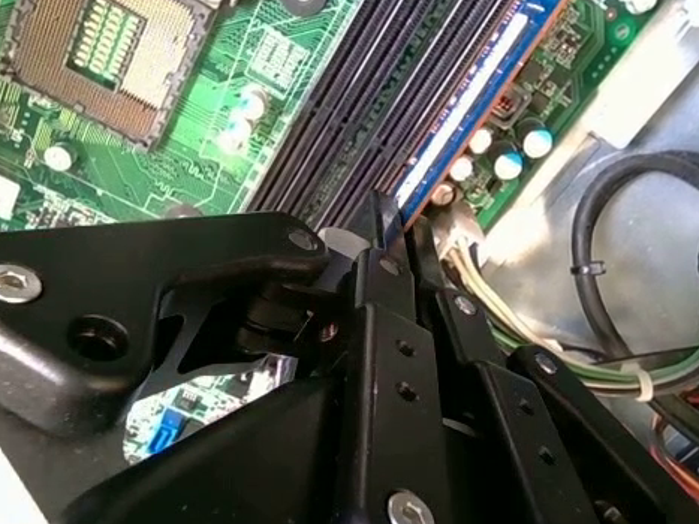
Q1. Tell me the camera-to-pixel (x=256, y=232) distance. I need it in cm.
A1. 10.6 centimeters, roughly.

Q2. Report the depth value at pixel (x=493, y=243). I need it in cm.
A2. Estimated at 19.5 centimeters.

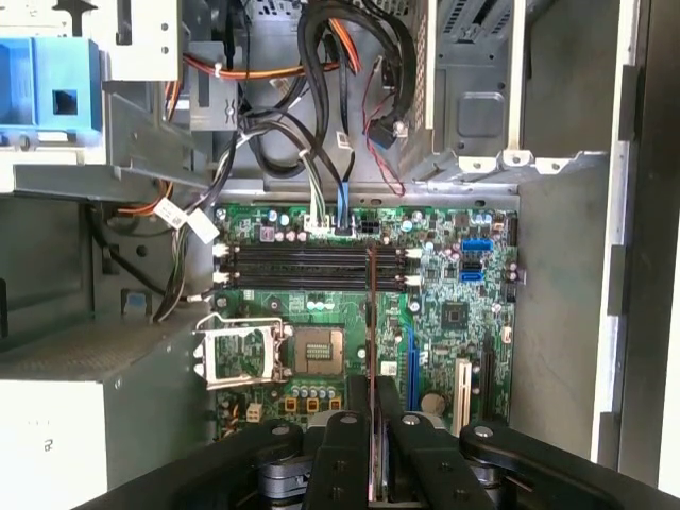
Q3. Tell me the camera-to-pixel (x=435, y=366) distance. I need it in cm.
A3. 34.7 centimeters, roughly.

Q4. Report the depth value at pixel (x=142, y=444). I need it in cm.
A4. Estimated at 24.6 centimeters.

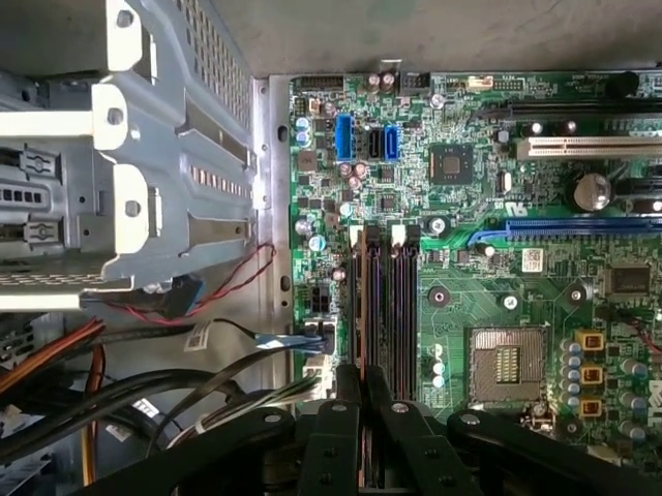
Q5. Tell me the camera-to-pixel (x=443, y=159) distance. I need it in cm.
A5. 21.8 centimeters, roughly.

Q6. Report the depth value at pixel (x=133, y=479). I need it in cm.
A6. Estimated at 7.9 centimeters.

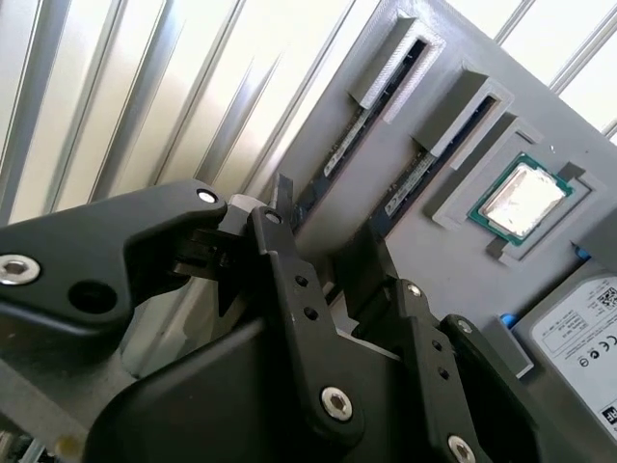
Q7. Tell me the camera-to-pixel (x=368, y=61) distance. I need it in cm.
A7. 15.9 centimeters, roughly.

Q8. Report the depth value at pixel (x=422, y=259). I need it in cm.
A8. Estimated at 20.8 centimeters.

